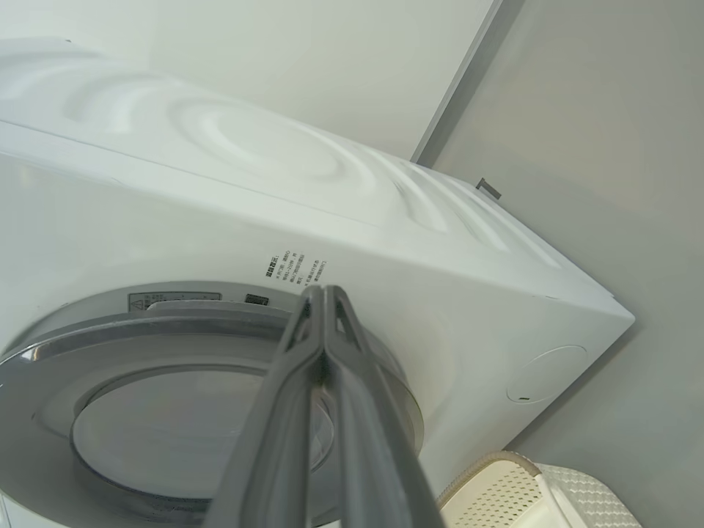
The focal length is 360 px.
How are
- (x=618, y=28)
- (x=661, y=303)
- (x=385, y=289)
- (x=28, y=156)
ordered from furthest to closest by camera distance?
(x=618, y=28), (x=661, y=303), (x=385, y=289), (x=28, y=156)

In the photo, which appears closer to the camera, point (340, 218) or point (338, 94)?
point (340, 218)

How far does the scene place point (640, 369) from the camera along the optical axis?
0.411m

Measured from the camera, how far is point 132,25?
0.616 metres

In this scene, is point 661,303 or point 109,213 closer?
point 109,213

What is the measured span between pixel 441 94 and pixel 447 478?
679mm

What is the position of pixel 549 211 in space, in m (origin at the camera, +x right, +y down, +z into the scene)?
(0.306, -0.081, 0.605)

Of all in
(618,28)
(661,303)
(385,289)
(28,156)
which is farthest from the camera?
(618,28)

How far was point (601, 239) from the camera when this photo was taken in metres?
0.509

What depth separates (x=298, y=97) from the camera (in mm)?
717

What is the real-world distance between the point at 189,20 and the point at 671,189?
2.490 feet

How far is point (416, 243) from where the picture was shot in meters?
0.297

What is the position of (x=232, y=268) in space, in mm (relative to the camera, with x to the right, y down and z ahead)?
(-85, 3, 243)

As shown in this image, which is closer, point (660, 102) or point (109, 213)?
point (109, 213)

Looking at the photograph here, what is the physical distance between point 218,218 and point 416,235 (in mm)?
164

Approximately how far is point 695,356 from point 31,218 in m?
0.570

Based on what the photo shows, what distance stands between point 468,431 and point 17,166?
1.464 ft

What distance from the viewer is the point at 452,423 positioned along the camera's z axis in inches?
14.78

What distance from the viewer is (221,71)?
67.7 centimetres

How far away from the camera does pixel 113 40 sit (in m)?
0.623

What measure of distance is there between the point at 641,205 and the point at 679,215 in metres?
0.050

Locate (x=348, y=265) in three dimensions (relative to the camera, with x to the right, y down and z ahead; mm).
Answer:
(-4, 1, 258)

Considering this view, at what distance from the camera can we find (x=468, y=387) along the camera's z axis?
0.350m
